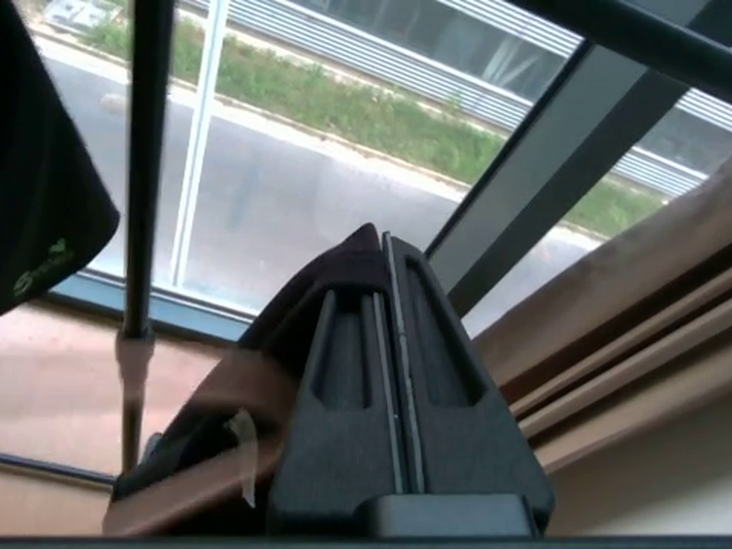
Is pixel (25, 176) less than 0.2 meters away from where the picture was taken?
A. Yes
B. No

B

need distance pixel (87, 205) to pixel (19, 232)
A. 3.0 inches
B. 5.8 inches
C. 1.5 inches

A

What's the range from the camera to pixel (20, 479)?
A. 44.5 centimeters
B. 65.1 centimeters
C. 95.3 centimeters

C

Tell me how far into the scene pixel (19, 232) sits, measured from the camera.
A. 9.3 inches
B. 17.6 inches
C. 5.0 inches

B

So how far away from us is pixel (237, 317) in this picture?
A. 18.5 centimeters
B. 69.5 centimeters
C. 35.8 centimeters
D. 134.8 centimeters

D

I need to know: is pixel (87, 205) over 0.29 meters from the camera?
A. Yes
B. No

A

